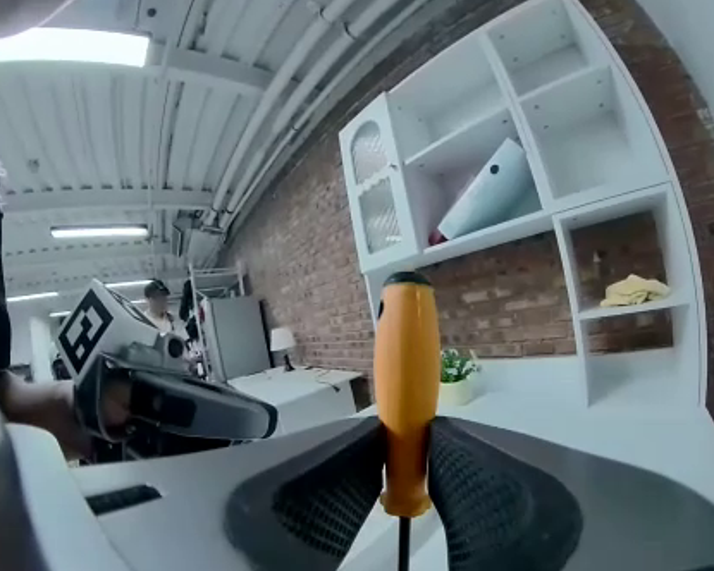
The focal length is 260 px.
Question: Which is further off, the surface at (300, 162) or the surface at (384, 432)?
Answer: surface at (300, 162)

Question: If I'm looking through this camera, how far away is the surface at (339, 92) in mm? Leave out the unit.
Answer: 1572

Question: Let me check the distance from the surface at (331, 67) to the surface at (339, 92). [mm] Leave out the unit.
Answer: 201

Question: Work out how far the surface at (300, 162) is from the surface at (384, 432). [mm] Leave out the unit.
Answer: 2316

